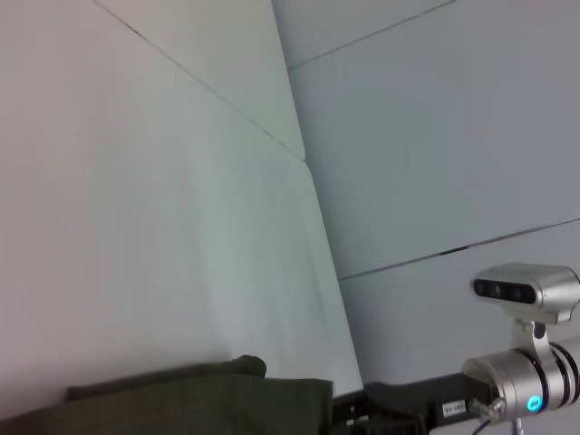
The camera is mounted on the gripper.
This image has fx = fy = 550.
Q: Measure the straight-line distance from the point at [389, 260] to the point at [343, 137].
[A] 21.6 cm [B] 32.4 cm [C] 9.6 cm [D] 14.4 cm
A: A
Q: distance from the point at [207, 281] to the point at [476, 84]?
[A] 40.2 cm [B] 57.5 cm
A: B
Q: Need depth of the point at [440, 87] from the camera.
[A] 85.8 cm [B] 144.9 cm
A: A
